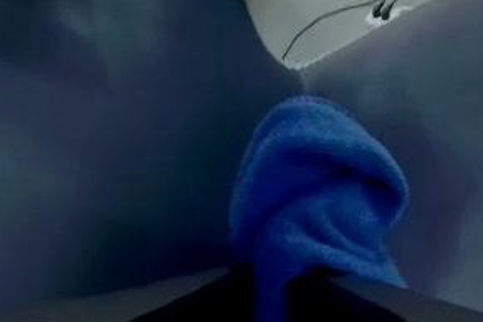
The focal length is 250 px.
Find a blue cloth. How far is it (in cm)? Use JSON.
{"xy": [318, 197], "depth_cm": 7.6}
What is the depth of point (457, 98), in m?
0.19
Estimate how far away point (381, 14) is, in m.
0.81
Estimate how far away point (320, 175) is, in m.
0.08
